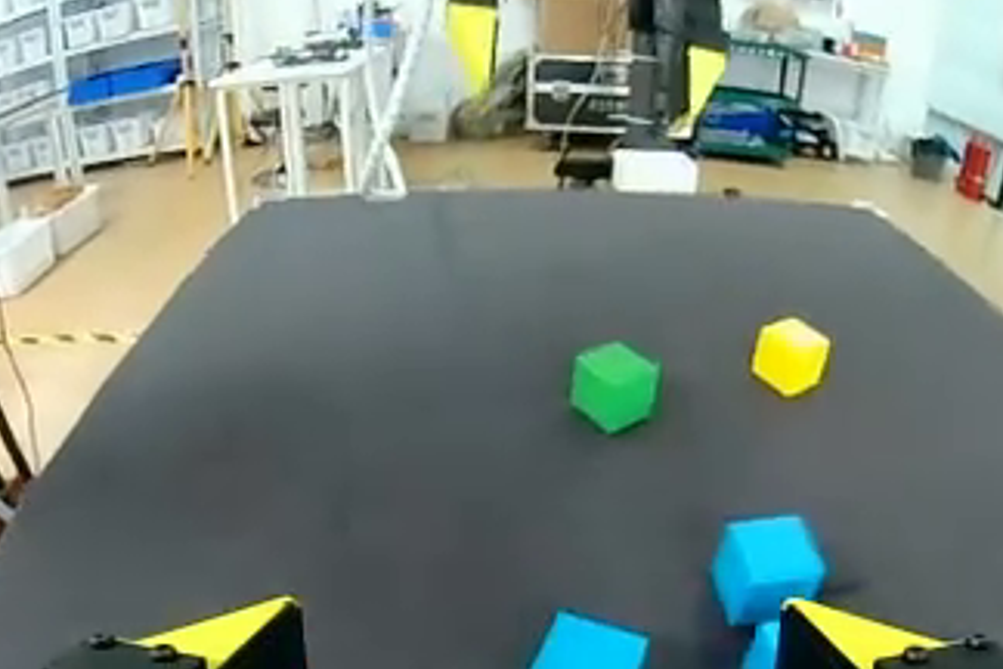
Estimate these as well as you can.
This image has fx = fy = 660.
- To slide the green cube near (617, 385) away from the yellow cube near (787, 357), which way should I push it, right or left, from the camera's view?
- Left
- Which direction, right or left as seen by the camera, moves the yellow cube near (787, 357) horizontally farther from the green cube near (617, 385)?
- Right
